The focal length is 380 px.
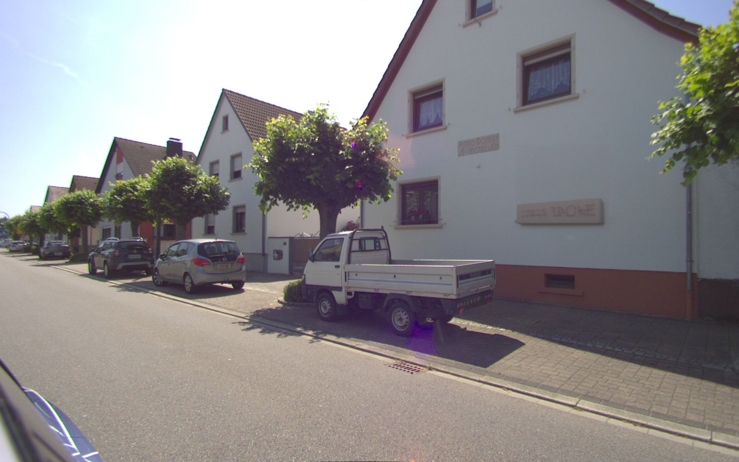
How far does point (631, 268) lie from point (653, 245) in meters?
0.61

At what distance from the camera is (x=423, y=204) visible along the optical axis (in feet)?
39.6

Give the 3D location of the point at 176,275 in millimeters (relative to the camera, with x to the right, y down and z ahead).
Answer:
(-5747, 1365, 11816)

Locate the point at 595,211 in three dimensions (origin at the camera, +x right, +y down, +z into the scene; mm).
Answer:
(5224, -388, 8668)

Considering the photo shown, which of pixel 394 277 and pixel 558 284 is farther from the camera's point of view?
pixel 558 284

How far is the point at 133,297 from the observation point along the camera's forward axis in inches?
429

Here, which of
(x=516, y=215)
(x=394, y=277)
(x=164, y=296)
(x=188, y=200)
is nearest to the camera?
(x=394, y=277)

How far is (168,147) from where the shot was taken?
1410 inches

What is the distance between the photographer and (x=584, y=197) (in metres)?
9.19

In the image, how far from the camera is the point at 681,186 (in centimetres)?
759

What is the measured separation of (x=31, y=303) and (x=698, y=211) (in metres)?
14.8

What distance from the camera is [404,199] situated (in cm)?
1258

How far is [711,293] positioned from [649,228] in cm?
152

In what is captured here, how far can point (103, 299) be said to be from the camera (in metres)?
10.2

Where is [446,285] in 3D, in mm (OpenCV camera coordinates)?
(1218, 795, 5632)

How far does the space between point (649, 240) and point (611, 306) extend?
61.4 inches

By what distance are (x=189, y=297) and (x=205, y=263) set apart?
996 mm

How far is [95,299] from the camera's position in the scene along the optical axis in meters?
10.3

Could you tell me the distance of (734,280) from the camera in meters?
7.05

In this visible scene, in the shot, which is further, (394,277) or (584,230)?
(584,230)

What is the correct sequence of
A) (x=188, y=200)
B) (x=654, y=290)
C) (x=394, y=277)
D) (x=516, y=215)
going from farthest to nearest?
(x=188, y=200) > (x=516, y=215) > (x=654, y=290) > (x=394, y=277)

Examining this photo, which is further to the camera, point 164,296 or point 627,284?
point 164,296

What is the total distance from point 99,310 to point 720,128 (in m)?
11.4
